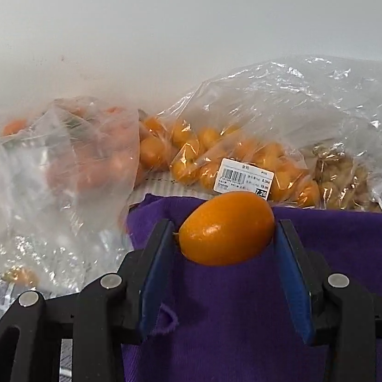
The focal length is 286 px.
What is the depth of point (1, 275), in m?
0.17
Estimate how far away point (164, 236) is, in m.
0.10
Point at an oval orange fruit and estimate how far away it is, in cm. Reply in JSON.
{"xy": [227, 229], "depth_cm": 10.5}
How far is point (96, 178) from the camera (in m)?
0.24
